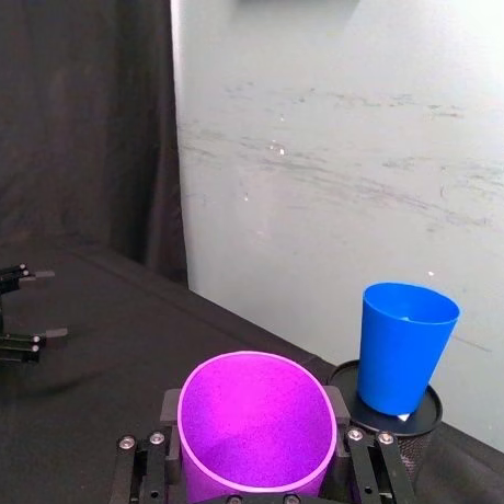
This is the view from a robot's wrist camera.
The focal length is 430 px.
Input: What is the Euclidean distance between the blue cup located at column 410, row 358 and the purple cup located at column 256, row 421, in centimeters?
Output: Approximately 15.9 centimeters
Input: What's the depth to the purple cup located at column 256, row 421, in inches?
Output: Approximately 6.6 inches
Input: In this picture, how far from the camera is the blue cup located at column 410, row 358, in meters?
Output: Approximately 0.281 meters
